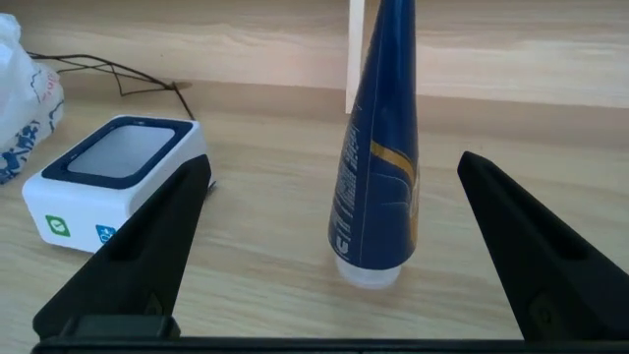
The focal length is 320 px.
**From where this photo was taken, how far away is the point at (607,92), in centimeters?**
around 41.1 centimeters

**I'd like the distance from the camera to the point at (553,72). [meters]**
around 0.416 meters

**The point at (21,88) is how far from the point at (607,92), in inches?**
around 27.8 inches

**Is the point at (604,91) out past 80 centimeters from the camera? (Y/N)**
N

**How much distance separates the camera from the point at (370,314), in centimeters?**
around 19.5 centimeters

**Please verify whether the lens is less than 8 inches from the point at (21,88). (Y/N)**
N

